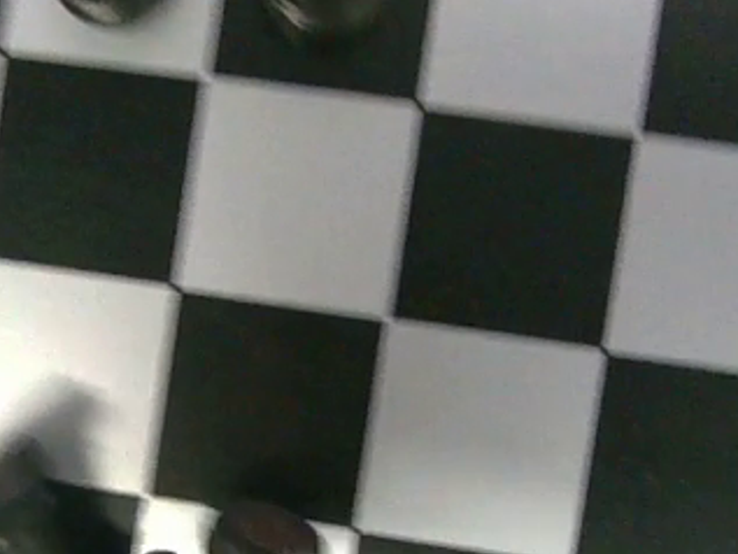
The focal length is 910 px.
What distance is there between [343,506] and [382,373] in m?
0.021

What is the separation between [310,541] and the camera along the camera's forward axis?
0.435ft

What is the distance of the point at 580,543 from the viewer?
0.139m

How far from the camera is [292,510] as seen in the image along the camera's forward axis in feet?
0.443

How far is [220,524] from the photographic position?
13.0cm

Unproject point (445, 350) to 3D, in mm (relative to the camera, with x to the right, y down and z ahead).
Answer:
(11, 11, 137)

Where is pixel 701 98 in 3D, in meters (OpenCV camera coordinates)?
(0.047, -0.026, 0.139)

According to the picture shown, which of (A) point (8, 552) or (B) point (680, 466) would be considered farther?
(B) point (680, 466)

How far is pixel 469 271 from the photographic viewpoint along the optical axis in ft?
0.449

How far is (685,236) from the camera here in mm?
140

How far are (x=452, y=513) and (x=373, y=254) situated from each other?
4.0 centimetres

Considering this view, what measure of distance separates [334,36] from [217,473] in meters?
0.067

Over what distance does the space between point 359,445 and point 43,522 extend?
0.047m

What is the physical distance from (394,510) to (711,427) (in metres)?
0.047

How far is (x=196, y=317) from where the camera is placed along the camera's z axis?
0.133m

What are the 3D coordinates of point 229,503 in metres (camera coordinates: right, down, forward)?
(-0.021, 0.034, 0.134)

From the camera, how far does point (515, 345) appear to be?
13.8 cm

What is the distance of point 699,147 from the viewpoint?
14.0 cm
